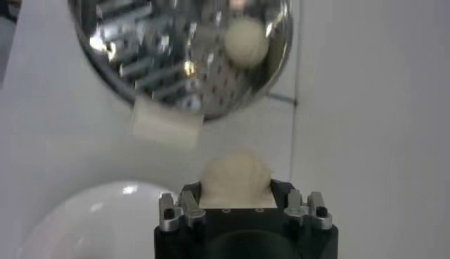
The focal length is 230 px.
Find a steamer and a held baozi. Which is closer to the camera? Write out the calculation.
Steamer: at (176, 52), depth ~ 35.2 cm
Held baozi: at (235, 178), depth ~ 22.0 cm
Depths: 22.0 < 35.2
Closer: held baozi
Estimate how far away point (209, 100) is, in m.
0.37
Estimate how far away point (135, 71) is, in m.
0.33
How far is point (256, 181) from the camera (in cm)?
22.1
